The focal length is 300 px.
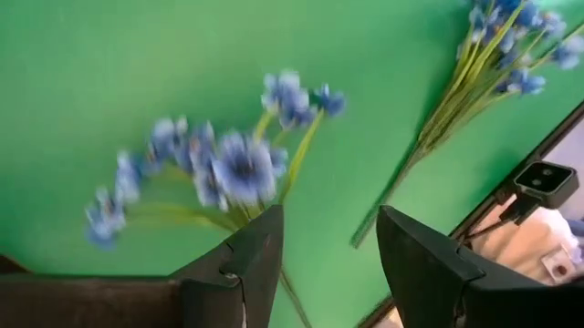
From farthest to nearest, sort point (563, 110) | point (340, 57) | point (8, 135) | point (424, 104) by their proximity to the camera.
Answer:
1. point (563, 110)
2. point (424, 104)
3. point (340, 57)
4. point (8, 135)

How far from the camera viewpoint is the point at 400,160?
0.326 metres

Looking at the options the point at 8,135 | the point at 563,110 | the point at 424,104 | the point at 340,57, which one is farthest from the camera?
the point at 563,110

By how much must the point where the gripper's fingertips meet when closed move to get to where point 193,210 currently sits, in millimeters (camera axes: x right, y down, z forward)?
(-99, 20, 151)

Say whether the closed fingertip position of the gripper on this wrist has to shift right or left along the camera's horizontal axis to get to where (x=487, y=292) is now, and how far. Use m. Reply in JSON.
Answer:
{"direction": "right", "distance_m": 0.019}

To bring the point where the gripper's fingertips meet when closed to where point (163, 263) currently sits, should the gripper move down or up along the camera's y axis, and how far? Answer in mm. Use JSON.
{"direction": "down", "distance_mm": 67}

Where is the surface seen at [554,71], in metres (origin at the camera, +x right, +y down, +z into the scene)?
(0.336, -0.124, 0.378)

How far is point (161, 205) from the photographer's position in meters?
0.251

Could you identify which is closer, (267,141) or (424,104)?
(267,141)

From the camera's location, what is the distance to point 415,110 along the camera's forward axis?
1.048ft

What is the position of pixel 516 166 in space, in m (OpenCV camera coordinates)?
(0.297, -0.001, 0.392)

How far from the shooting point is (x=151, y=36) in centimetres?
22.5

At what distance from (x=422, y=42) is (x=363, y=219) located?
0.918 feet

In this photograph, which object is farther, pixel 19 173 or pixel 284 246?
pixel 284 246

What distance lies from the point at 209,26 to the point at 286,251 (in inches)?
8.56

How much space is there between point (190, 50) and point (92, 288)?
236 mm

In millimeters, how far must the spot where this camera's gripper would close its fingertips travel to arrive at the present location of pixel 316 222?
201

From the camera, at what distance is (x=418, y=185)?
34.2 cm

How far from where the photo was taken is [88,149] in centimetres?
22.5

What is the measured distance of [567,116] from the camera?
1.333 feet

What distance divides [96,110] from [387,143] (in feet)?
0.877

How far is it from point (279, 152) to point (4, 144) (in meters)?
0.198

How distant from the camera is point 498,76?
1.102ft

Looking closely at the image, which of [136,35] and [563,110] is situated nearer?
[136,35]

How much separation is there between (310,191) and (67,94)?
216 millimetres

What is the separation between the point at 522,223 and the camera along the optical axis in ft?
1.232

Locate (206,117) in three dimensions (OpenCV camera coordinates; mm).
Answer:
(-74, -42, 249)
